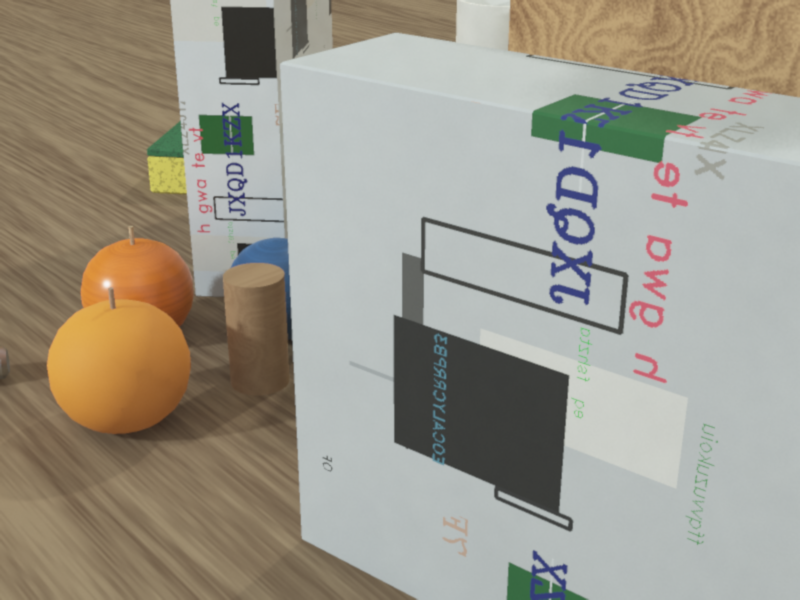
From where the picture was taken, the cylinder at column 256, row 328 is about 540 mm away.
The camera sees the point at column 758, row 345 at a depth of 292 mm.
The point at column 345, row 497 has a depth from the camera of 422 mm.
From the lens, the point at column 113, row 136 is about 967 mm away.
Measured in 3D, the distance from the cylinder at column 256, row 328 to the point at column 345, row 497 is 142 mm.
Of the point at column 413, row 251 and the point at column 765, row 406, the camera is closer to the point at column 765, row 406.
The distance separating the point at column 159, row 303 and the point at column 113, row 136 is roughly 432 mm.
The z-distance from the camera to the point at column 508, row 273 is 336 mm.
